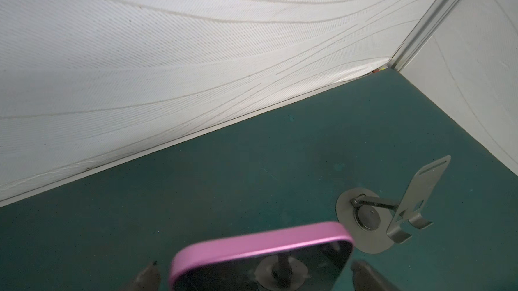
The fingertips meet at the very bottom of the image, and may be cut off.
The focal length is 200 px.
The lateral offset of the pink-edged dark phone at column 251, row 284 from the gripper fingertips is 0.1 cm to the left.
